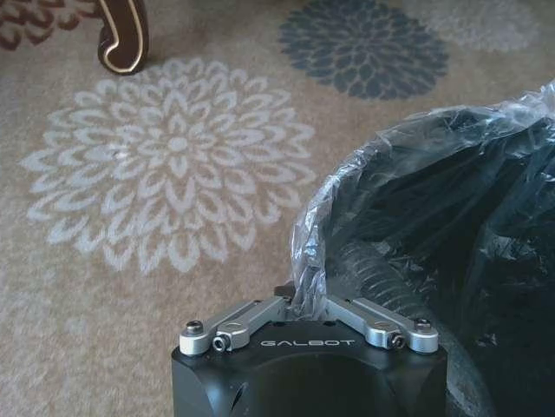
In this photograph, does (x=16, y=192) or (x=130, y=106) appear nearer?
(x=16, y=192)

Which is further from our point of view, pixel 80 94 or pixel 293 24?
pixel 293 24

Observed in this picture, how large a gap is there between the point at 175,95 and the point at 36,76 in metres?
0.26

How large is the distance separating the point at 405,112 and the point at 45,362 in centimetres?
66.6

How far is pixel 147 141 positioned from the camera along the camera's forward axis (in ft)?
1.83

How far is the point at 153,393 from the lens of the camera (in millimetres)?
370

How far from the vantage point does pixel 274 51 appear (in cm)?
70.7

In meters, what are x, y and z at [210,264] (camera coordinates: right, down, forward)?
(-0.091, 0.068, 0.453)

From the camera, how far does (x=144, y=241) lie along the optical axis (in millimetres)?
463

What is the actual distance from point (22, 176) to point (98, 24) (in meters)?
0.40

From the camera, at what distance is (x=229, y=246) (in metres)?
0.47

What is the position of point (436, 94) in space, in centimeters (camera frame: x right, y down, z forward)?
(31.3, -23.6, 67.4)

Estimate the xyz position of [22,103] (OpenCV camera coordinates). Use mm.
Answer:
(-437, -187, 578)

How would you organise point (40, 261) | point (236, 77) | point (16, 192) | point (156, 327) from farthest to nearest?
point (236, 77) → point (16, 192) → point (40, 261) → point (156, 327)

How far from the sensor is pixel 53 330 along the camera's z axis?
0.40 meters

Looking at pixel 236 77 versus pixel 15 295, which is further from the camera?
pixel 236 77

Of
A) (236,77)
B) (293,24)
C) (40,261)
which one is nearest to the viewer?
(40,261)

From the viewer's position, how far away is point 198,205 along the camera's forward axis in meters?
0.50

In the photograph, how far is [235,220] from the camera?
0.49 metres

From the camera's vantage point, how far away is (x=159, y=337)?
0.40 meters

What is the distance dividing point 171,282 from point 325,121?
378 mm

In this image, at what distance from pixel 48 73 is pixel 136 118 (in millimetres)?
208

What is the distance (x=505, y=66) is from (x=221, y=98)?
62.1 cm
